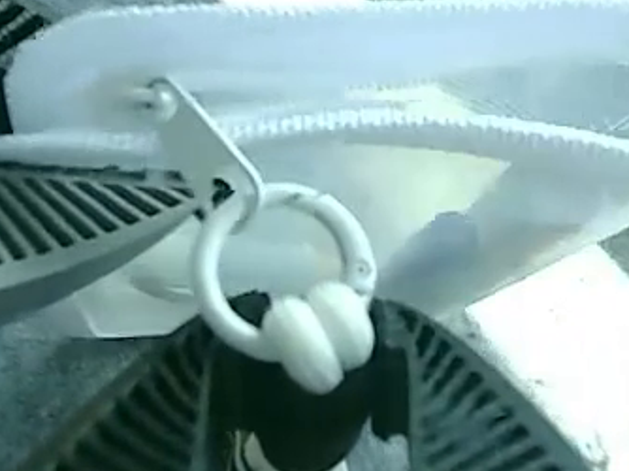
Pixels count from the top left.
The point at [36, 181] is how far from the camera, in centimeters?

13.1

Straight-line distance, the point at [498, 390] to the point at [420, 417], in centimeters?

1.0

How far back from the point at [371, 315] is the point at [147, 315] along the optical axis, in centimeters?

16.8

Can you tell me whether the point at [104, 202] or the point at [498, 390] is closer to the camera?

point at [498, 390]

Now determine: the point at [420, 417] or the point at [31, 29], which is farther from the camera?

point at [31, 29]

